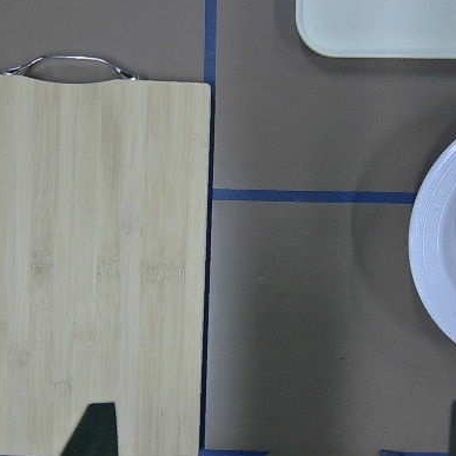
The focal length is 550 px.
The gripper should point straight at the bamboo cutting board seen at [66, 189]. How far must it move in each in-plane direction in centimetres? Roughly is fine. Digits only. Use signs: + is left and down. [16, -5]
What forward distance along the tool axis separates the fingertips from the bamboo cutting board in centimetres? Roughly is fine. Digits only. 31
